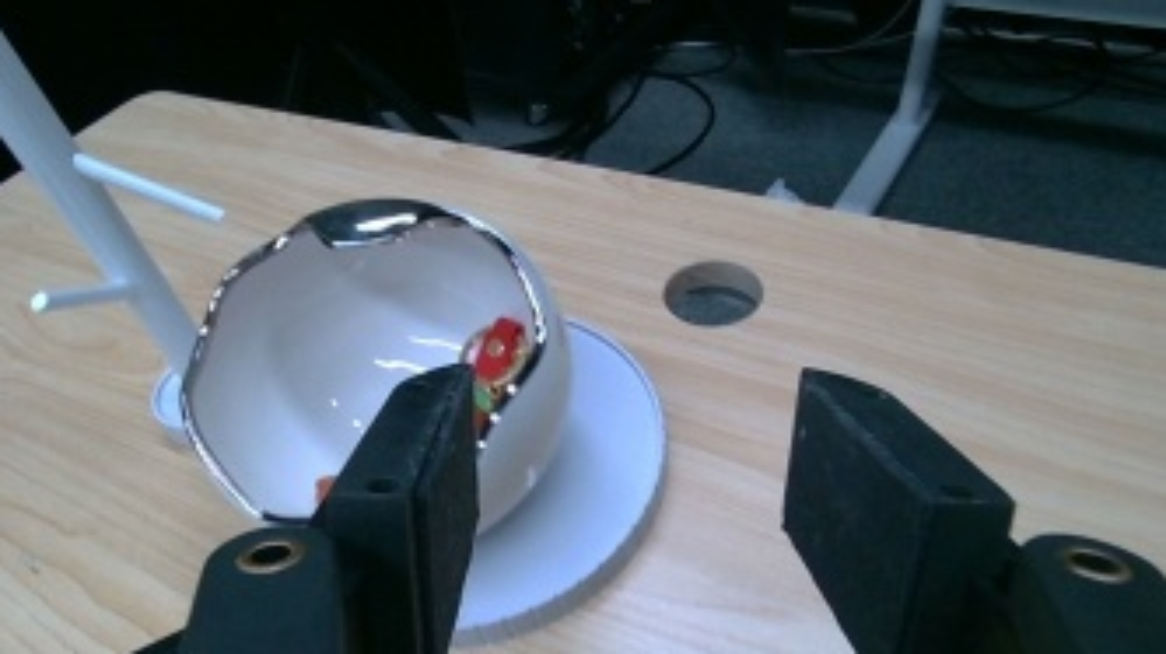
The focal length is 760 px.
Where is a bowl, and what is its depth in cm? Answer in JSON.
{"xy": [390, 288], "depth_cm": 32.0}
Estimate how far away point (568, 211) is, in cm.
45.0
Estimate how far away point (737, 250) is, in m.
0.406
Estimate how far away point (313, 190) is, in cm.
50.4
